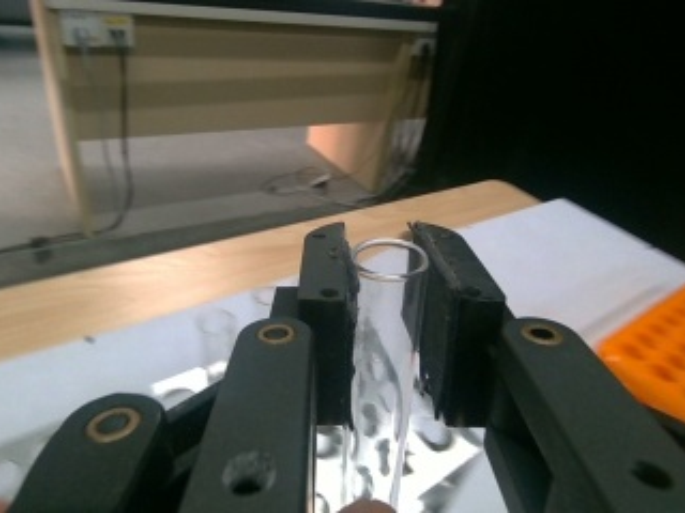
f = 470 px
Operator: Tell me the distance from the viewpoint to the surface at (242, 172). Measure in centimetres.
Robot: Its depth is about 206.4 cm.
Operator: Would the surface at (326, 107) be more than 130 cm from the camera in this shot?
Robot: yes
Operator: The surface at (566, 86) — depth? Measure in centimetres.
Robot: Close to 121.7 cm.
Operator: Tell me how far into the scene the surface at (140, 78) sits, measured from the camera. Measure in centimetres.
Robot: Around 133.2 cm.
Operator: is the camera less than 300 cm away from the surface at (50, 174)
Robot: yes
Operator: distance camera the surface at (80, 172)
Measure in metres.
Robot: Its depth is about 1.432 m.
